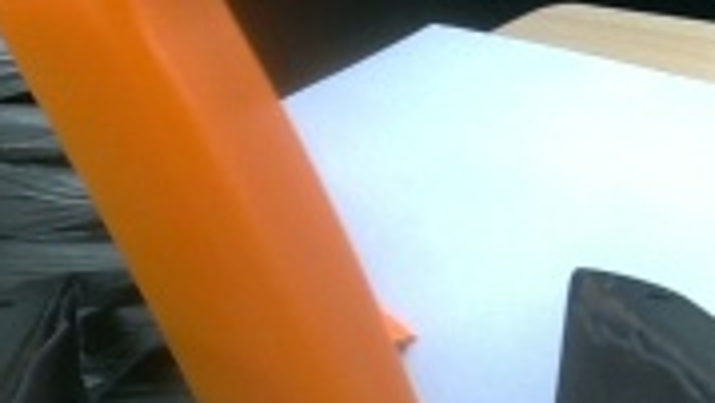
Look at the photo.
Let me know the depth of the point at (709, 241). Answer in millimeters. Roughly is fine.
331
How far is it from the point at (321, 109) over to the point at (617, 261) in millimeters? Roughly is fine.
245
the depth at the point at (433, 237) in millimeters? Roughly is fine.
376
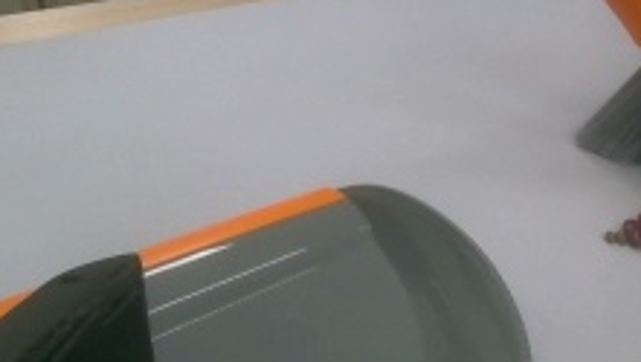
Let me know the depth of the point at (575, 337). Answer in millimeters. Roughly is fine.
208
How far is it from the point at (311, 334) over to the point at (480, 21) in millimeters? Roughly is fine.
319
the depth at the point at (311, 334) in millimeters? Roughly is fine.
203
